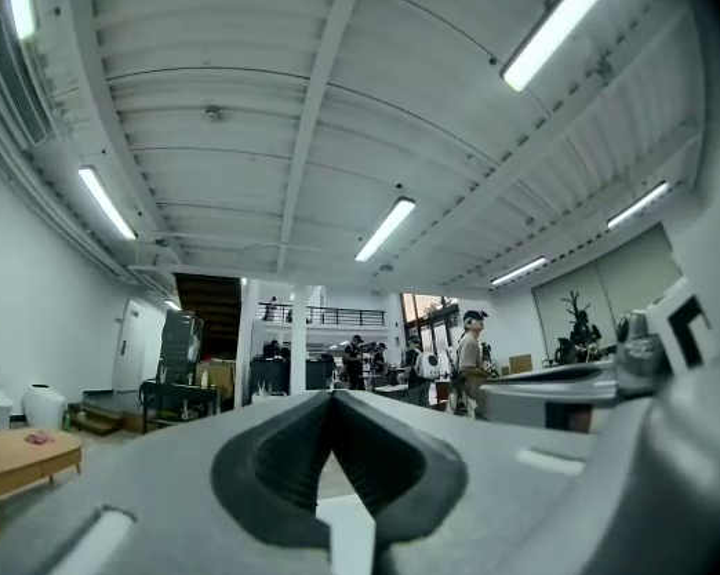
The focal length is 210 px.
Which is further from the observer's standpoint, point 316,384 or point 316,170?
point 316,384

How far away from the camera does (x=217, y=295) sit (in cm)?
317.0

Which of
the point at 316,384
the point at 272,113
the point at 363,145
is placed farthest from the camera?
the point at 316,384

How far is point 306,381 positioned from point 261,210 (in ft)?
8.042

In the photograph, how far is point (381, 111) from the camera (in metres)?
1.228

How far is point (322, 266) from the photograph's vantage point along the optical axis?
10.854 ft

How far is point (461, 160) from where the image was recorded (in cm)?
166.5

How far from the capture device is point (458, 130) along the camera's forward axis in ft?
4.540

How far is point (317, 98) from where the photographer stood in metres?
1.006

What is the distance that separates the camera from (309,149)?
1.456m

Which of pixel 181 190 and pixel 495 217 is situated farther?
pixel 495 217

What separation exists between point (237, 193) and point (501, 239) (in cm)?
349.5

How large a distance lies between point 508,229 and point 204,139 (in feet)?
11.802

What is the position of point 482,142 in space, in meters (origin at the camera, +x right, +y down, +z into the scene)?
(1.073, -1.218, 1.478)

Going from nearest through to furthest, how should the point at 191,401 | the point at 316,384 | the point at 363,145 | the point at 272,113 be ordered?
1. the point at 272,113
2. the point at 363,145
3. the point at 191,401
4. the point at 316,384

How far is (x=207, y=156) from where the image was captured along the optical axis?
1.283 metres

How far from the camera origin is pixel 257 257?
282.5cm

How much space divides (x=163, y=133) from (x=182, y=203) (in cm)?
85.4

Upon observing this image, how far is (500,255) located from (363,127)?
3147 mm

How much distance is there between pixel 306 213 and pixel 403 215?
1.028 meters

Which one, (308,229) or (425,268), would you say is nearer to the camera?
(308,229)

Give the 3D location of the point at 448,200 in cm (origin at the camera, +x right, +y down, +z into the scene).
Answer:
(99.1, -94.5, 215.6)

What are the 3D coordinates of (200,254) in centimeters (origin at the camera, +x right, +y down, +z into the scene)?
(-235.0, -50.9, 254.6)
